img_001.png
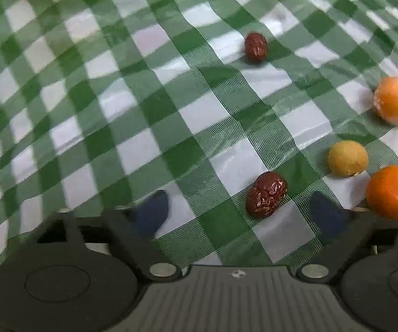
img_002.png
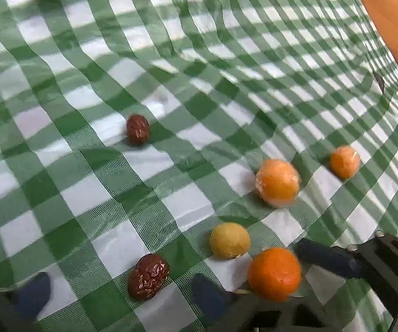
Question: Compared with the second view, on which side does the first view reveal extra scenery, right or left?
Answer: left

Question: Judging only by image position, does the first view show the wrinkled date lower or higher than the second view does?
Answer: higher

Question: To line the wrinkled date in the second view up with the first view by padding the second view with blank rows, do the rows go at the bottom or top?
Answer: bottom

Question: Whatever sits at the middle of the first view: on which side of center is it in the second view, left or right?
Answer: left

